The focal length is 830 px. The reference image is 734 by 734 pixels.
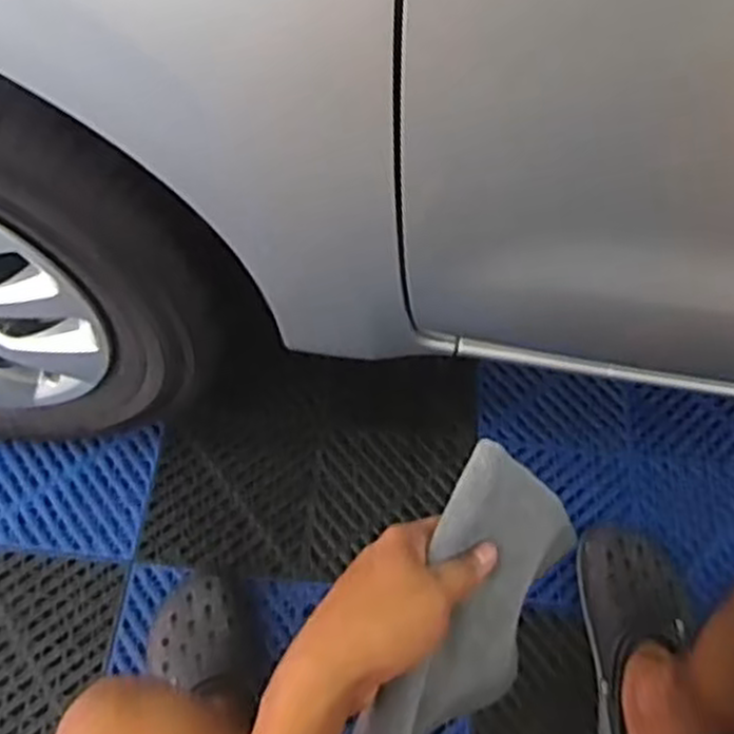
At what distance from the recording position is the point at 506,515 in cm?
52.4

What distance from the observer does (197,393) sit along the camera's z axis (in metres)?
0.89

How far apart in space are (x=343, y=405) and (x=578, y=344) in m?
0.36

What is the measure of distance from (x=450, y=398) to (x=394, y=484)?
0.486 feet

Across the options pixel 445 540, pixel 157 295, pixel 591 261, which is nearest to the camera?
pixel 445 540

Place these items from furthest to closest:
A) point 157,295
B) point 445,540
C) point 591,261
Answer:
point 591,261, point 157,295, point 445,540

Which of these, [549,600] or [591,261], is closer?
[591,261]

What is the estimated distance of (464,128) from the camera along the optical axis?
2.782 ft

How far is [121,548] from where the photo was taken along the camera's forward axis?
1.01 m

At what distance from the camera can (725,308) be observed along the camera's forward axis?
790mm

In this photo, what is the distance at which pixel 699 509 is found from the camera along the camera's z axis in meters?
1.06

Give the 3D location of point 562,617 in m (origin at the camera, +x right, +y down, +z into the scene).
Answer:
(0.225, 0.286, 0.984)

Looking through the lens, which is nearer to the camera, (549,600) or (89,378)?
(89,378)

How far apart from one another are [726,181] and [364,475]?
1.802 ft

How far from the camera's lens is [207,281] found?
714 millimetres

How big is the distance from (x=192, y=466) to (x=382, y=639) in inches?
26.26

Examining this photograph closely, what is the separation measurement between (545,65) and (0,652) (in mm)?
858

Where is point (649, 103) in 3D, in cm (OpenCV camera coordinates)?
(26.6, -24.8, 76.8)

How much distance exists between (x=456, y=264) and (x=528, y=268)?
0.252 feet

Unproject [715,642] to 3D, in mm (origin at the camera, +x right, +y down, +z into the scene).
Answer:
(275, 216, 676)

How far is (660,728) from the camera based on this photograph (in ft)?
2.71

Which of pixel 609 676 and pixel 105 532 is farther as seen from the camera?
pixel 105 532

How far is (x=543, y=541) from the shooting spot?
562mm
